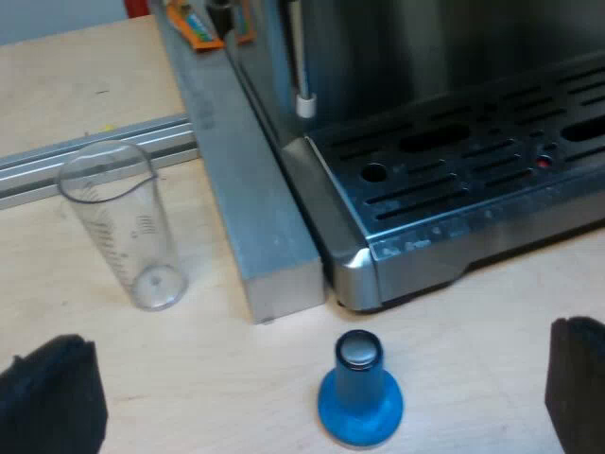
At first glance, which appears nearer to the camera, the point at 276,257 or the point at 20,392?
the point at 20,392

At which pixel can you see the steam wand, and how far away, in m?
[301, 57], 0.381 m

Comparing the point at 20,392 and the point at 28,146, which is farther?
the point at 28,146

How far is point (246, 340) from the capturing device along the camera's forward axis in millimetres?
382

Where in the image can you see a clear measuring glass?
(123, 222)

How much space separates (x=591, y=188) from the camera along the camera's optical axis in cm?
38.3

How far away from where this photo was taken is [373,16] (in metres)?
0.383

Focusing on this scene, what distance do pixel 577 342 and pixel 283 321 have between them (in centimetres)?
29.2

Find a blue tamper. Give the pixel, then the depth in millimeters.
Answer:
(359, 392), 302 millimeters

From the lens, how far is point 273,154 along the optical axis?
438 mm

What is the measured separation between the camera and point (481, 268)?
1.342 ft

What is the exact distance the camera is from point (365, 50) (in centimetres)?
39.8

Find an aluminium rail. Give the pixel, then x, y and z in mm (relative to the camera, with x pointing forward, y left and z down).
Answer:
(36, 174), at (468, 222, -54)

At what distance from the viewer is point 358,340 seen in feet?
0.977

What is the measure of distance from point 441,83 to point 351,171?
0.110 meters

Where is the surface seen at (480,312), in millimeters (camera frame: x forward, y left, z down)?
(385, -114, 48)

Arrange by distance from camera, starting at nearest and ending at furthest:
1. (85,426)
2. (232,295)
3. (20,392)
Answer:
1. (20,392)
2. (85,426)
3. (232,295)

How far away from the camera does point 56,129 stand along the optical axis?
54.6 cm

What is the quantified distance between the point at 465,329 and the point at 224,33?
35.5cm

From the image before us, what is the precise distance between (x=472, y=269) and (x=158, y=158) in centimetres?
27.6

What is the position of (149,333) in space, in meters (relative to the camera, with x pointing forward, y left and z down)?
(0.391, 0.109, 0.063)

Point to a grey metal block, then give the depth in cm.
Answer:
(255, 218), 38.5 cm
